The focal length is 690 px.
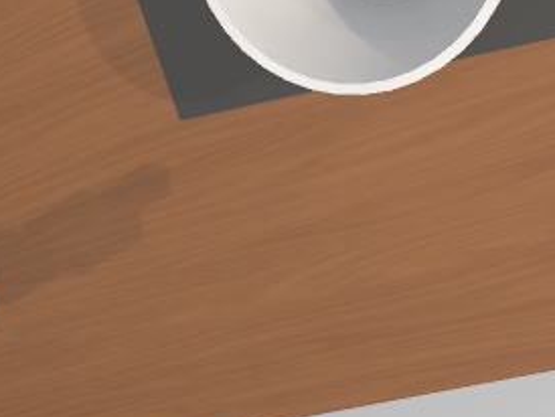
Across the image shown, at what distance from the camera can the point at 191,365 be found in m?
0.36

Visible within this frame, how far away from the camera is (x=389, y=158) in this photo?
0.928 ft

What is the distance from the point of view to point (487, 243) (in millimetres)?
287

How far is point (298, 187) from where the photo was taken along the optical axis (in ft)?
0.98

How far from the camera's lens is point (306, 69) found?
19.1cm
